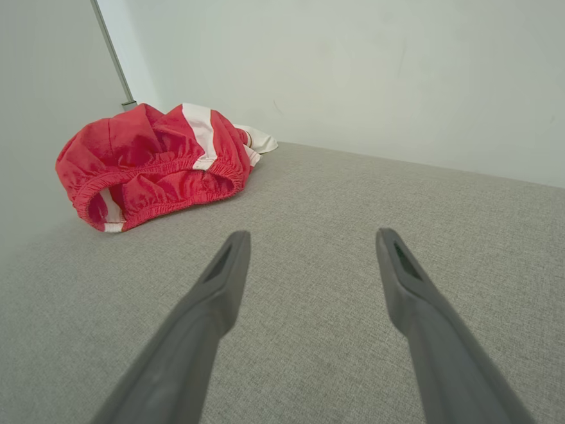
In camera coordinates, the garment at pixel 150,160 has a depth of 42.9 centimeters.
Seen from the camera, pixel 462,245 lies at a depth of 24.0 centimeters.
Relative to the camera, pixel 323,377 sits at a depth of 18.2 centimeters.
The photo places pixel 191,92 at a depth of 99.7 centimeters.
